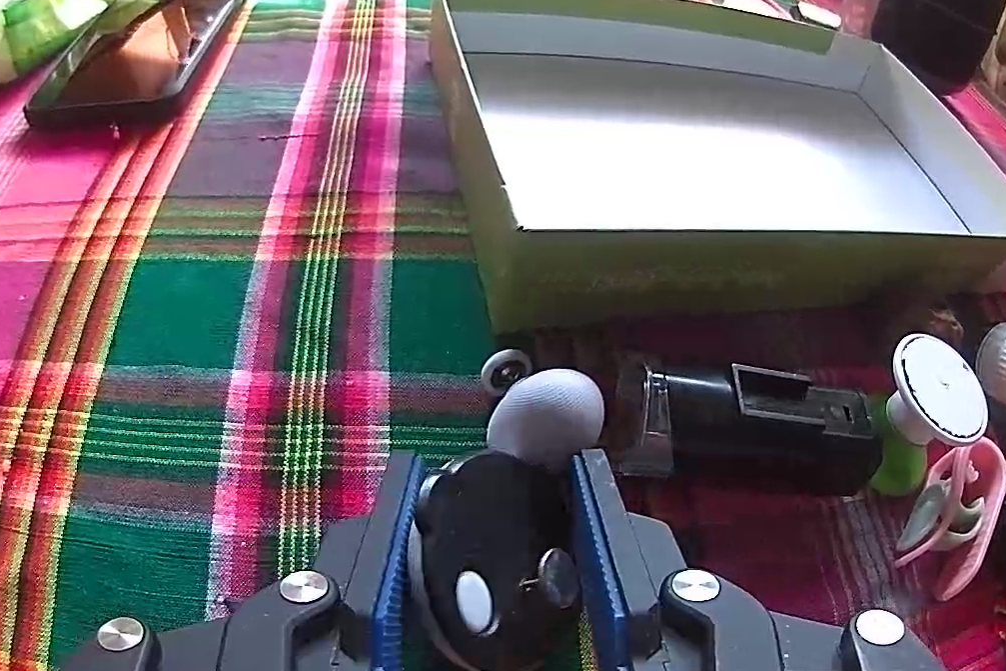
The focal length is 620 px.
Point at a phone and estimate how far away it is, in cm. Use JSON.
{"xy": [133, 72], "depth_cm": 20.7}
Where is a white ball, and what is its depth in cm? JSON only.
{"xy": [548, 415], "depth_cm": 12.0}
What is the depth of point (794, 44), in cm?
26.0
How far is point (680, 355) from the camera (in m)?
0.160
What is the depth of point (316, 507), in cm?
12.2
